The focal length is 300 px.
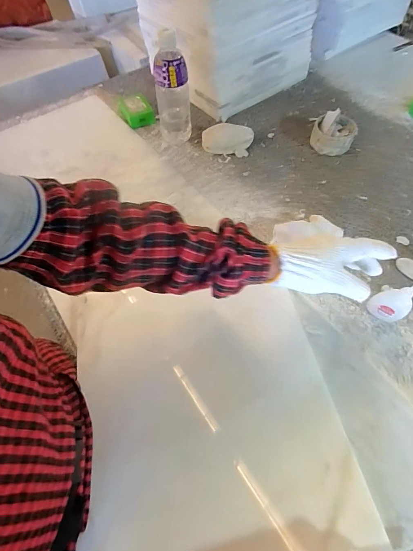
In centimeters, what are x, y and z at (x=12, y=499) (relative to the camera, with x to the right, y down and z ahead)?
(-13.0, 14.8, 22.2)

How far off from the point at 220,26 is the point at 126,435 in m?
0.696

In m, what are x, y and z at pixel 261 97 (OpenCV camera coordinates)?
(0.134, -0.439, 0.694)

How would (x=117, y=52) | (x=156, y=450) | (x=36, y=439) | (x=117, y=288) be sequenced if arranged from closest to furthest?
(x=36, y=439), (x=117, y=288), (x=156, y=450), (x=117, y=52)

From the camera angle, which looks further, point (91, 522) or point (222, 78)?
point (222, 78)

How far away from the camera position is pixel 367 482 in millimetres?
349

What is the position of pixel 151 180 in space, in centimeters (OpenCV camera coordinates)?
(-10.9, -19.1, 57.9)

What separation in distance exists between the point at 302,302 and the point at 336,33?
733 mm

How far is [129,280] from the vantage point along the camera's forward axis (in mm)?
323

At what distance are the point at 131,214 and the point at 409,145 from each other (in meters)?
0.620

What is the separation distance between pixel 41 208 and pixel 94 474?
0.295 m

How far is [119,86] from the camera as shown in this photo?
75.7 cm

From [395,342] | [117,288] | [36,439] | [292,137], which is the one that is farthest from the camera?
[292,137]

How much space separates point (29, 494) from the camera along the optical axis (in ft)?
0.778

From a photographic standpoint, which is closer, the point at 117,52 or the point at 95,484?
the point at 95,484

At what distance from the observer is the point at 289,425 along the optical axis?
36.9cm

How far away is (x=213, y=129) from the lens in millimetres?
615

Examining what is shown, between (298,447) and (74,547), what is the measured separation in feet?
0.806

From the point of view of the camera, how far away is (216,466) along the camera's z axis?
35.7 cm

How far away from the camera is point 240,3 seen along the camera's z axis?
503mm

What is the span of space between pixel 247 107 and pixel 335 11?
0.315 meters

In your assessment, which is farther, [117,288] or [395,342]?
[395,342]

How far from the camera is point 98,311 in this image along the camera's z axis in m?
0.449
